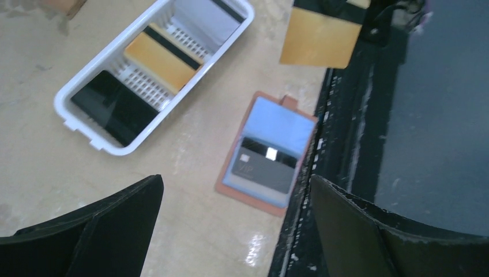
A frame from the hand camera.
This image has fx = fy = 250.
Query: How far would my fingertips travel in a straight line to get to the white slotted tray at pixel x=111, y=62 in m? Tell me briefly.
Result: The white slotted tray at pixel x=111, y=62 lies roughly 0.258 m from the fingertips.
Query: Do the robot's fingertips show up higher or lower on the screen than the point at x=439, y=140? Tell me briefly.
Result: In the image, the robot's fingertips appear lower than the point at x=439, y=140.
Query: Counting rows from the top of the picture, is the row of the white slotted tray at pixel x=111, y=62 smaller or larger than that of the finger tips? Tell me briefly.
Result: The row number is smaller for the white slotted tray at pixel x=111, y=62.
